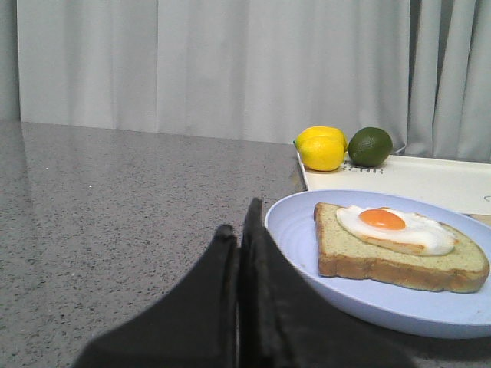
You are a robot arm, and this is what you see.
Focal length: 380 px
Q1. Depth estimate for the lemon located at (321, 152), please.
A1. ~58 centimetres

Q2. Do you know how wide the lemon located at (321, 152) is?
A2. ~7 centimetres

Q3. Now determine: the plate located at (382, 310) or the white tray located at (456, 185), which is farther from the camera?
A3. The white tray

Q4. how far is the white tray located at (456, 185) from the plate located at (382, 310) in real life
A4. ~43 centimetres

